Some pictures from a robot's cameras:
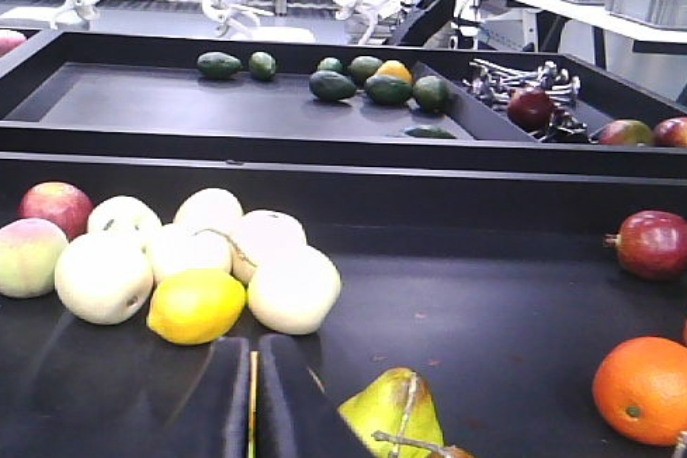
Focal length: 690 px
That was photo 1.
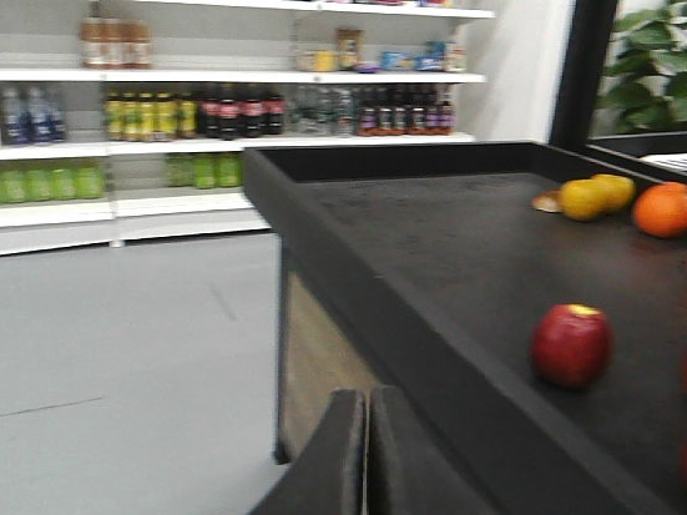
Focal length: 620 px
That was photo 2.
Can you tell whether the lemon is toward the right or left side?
right
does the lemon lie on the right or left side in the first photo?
left
